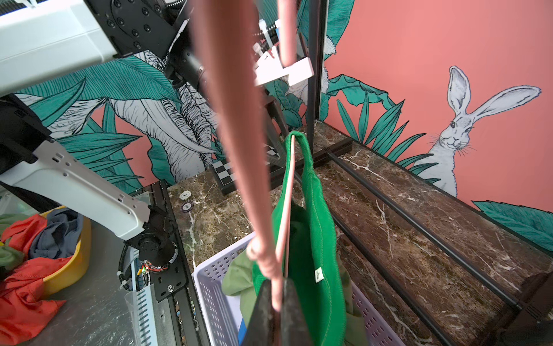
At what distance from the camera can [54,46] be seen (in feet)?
0.668

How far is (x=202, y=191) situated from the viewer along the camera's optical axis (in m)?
0.669

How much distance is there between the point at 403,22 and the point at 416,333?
0.699 metres

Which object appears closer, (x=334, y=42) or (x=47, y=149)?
(x=47, y=149)

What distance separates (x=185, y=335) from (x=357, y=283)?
38.0cm

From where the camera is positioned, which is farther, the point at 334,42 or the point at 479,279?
the point at 334,42

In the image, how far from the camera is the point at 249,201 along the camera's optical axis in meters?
0.057

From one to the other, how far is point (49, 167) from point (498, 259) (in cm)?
87.2

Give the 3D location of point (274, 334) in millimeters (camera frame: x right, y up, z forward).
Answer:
(0, -58, 78)

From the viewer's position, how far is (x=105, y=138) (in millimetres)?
568

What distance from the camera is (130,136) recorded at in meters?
0.600

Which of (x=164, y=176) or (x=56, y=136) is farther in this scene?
(x=164, y=176)

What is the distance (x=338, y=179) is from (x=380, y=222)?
0.181m

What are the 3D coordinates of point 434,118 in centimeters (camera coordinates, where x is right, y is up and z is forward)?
(46.3, 16.1, 55.7)

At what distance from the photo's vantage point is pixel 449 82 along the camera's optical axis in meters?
0.501

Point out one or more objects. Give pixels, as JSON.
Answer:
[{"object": "pink hanger", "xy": [230, 120]}]

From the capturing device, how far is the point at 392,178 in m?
0.633

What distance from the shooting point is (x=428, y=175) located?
2.067 ft
